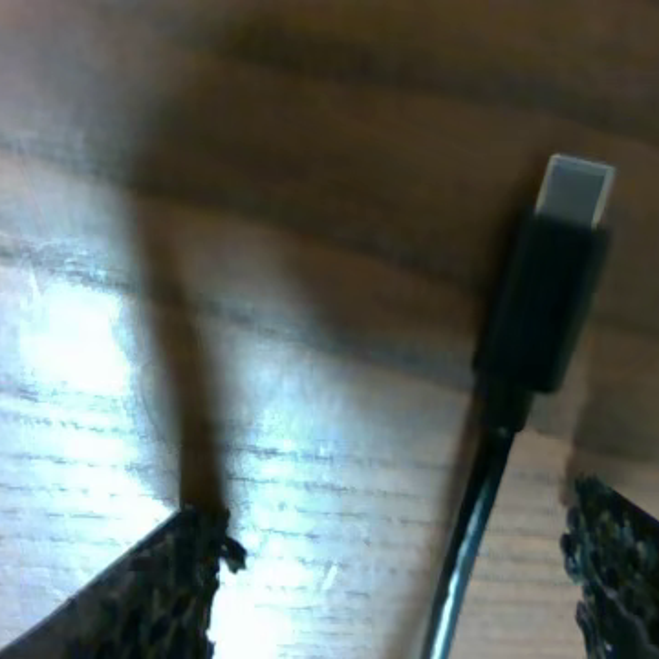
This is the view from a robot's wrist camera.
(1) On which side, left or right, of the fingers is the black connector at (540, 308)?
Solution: Right
